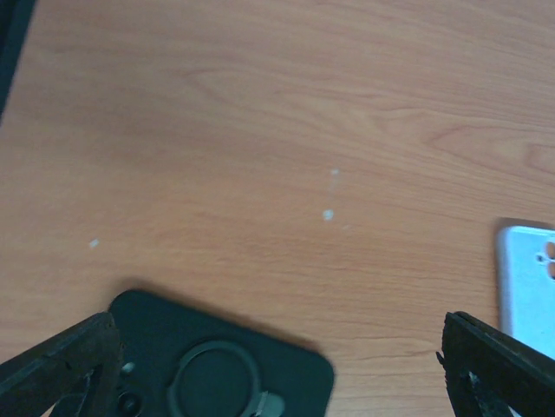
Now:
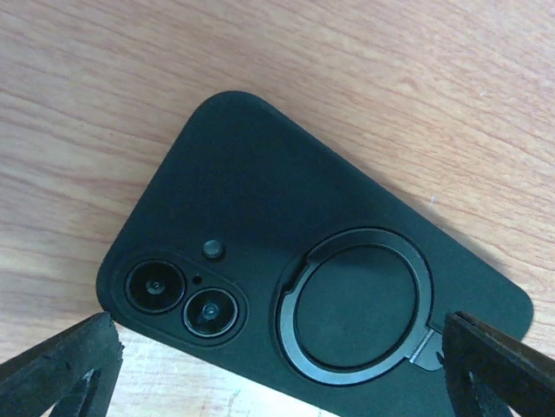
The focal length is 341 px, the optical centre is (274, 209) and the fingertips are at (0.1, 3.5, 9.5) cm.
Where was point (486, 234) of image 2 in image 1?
[297, 326]
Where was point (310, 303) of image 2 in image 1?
[185, 389]
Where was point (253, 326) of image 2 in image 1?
[154, 409]
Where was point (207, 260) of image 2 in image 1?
[125, 375]
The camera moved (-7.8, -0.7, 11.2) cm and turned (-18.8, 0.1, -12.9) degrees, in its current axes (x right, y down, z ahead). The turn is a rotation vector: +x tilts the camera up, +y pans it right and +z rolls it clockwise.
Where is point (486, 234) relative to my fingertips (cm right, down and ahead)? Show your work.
In image 1: (297, 326)
Lens distortion: small
Without the rotation = (297, 326) rotated by (18.8, -0.1, 12.9) degrees = (282, 213)
Disparity in x = 282 - 486 = -204 px
Pixels from centre = 282 - 274 = 8 px
Depth = (focal length * move right - pixels from centre * move ahead) / disparity = (341 * (-7.8) - 8 * 11.2) / (-204) = (-2659.8 - 89.6) / (-204) = -2749.4 / (-204) = 13.5 cm
Right of the camera = (x - centre x) * depth / focal length = (486 - 274) * 13.5 / 341 = 8.4 cm
Down from the camera = (y - centre y) * depth / focal length = (234 - 209) * 13.5 / 341 = 1.0 cm
Offset = (right, down, depth) - fingertips = (8.4, 1.0, 13.5) - (0.1, 3.5, 9.5) = (8.3, -2.5, 4.0) cm
If I closed now, would that point be between the fingertips? no
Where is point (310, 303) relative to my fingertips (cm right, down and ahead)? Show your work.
In image 1: (185, 389)
Lens distortion: small
Without the rotation = (185, 389) rotated by (18.8, -0.1, 12.9) degrees = (170, 243)
Disparity in x = 170 - 310 = -140 px
Pixels from centre = 170 - 274 = -104 px
Depth = (focal length * move right - pixels from centre * move ahead) / disparity = (341 * (-7.8) - (-104) * 11.2) / (-140) = (-2659.8 - (-1164.8)) / (-140) = -1495 / (-140) = 10.7 cm
Right of the camera = (x - centre x) * depth / focal length = (310 - 274) * 10.7 / 341 = 1.1 cm
Down from the camera = (y - centre y) * depth / focal length = (303 - 209) * 10.7 / 341 = 2.9 cm
Offset = (right, down, depth) - fingertips = (1.1, 2.9, 10.7) - (0.1, 3.5, 9.5) = (1.0, -0.6, 1.2) cm
If I closed now, would that point be between the fingertips? maybe
